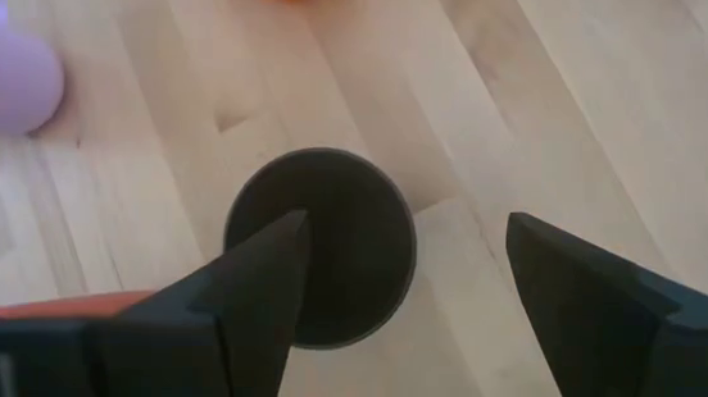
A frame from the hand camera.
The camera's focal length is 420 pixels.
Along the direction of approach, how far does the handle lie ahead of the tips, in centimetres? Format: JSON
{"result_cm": 24.0}
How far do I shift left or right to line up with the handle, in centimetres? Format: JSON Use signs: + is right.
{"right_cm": -29.7}
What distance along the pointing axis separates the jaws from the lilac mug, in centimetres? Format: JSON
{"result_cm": 19.1}
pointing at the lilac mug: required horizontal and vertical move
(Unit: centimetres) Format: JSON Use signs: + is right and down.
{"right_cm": -25.9, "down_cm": -2.2}
